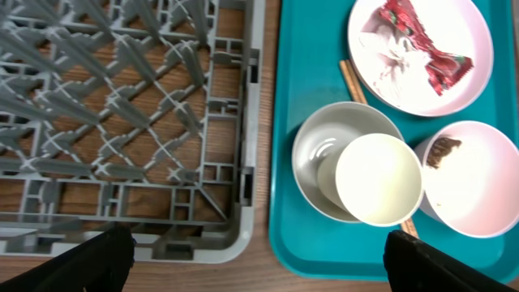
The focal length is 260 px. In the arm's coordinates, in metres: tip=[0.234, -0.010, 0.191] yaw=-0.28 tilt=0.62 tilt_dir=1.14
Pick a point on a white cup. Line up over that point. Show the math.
White cup: at (370, 173)
Where the gripper would land: (244, 213)
Gap right in the image ≈ 0.104 m
Gap up in the image ≈ 0.031 m
Image right, in the arm's axes = (cos(yaw), sin(yaw)) = (cos(-0.28), sin(-0.28)) = (0.961, -0.276)
Image up, in the arm's axes = (-sin(yaw), cos(yaw)) = (0.276, 0.961)
Move = gap right × image right + gap up × image up = 0.104 × (0.961, -0.276) + 0.031 × (0.276, 0.961) = (0.108, 0.001) m
Goal = tip + move = (0.234, -0.010) + (0.108, 0.001) = (0.342, -0.009) m
Length of the move = √(0.108² + 0.001²) = 0.108 m
Lined up before the move (within 0.02 m)? 0.108 ≥ 0.02, so no
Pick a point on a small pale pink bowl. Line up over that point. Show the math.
Small pale pink bowl: at (491, 217)
Where the gripper would land: (244, 213)
Gap right in the image ≈ 0.274 m
Gap up in the image ≈ -0.012 m
Image right, in the arm's axes = (cos(yaw), sin(yaw)) = (cos(-0.28), sin(-0.28)) = (0.961, -0.276)
Image up, in the arm's axes = (-sin(yaw), cos(yaw)) = (0.276, 0.961)
Move = gap right × image right + gap up × image up = 0.274 × (0.961, -0.276) + (-0.012) × (0.276, 0.961) = (0.260, -0.087) m
Goal = tip + move = (0.234, -0.010) + (0.260, -0.087) = (0.494, -0.097) m
Length of the move = √(0.260² + (-0.087)²) = 0.274 m
Lined up before the move (within 0.02 m)? 0.274 ≥ 0.02, so no
